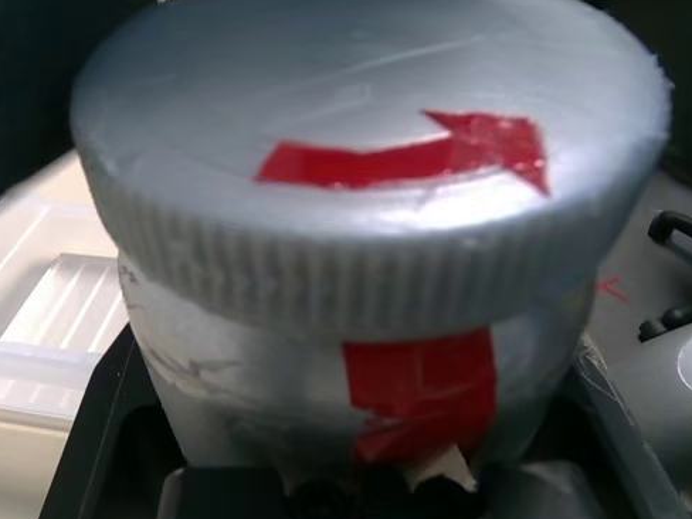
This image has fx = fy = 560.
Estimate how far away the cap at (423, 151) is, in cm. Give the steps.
Actual span ≈ 5.8 cm
Edge pixels: (80, 151), (658, 151)
Apparent span = 658 − 80 = 578 px
Distance from the camera = focal length × actual span / apparent span = 560 × 5.8 / 578 = 5.6 cm
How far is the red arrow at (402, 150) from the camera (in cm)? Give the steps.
Actual span ≈ 2.5 cm
Edge pixels: (276, 147), (545, 154)
Apparent span = √((545 − 276)² + (154 − 147)²) = 269 px
Distance from the camera = focal length × actual span / apparent span = 560 × 2.5 / 269 = 5.2 cm
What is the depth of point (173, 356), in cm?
6.5
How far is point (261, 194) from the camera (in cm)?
5.0
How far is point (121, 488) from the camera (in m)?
0.073
